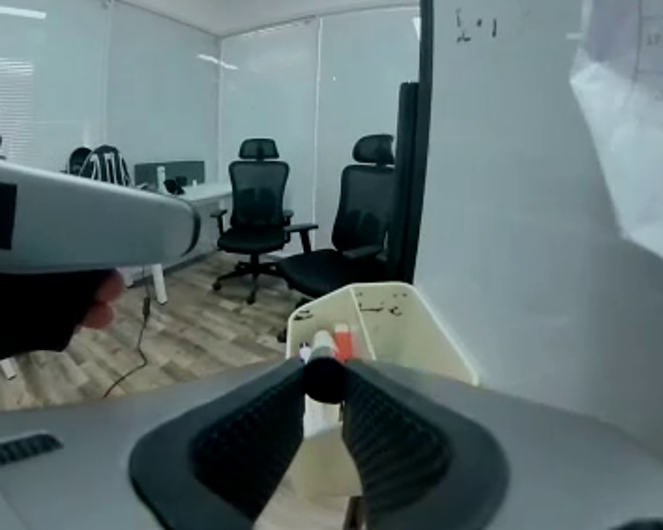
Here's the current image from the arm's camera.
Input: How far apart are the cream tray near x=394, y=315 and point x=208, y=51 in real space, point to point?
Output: 3.00 metres.
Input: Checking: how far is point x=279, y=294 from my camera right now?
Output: 2.12 metres.
